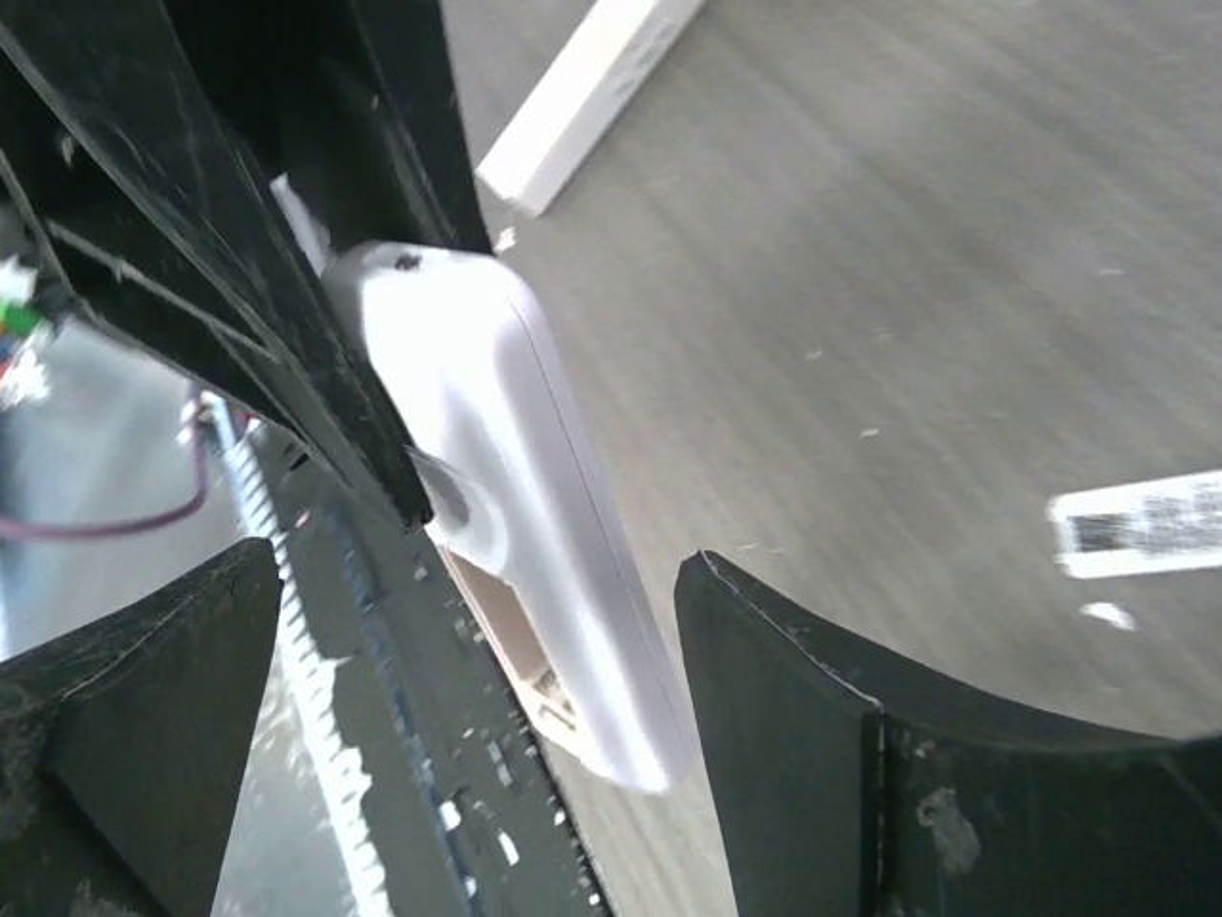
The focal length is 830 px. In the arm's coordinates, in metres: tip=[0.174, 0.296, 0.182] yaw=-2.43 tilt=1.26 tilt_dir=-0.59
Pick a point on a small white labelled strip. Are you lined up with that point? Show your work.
Small white labelled strip: pixel (1205, 520)
Where the gripper would land if lowered vertically: (476, 554)
Error right in the image ≈ 0.106 m
Error up in the image ≈ 0.020 m
Image right, in the arm's axes = (cos(yaw), sin(yaw)) = (cos(-2.43), sin(-2.43)) = (-0.757, -0.653)
Image up, in the arm's axes = (-sin(yaw), cos(yaw)) = (0.653, -0.757)
Move = error right * image right + error up * image up = 0.106 * (-0.757, -0.653) + 0.020 * (0.653, -0.757) = (-0.067, -0.084) m
Goal = tip + move = (0.174, 0.296) + (-0.067, -0.084) = (0.107, 0.212) m
Distance to move = sqrt((-0.067)^2 + (-0.084)^2) = 0.107 m
Lined up (within 0.02 m)? 0.107 >= 0.02, so no
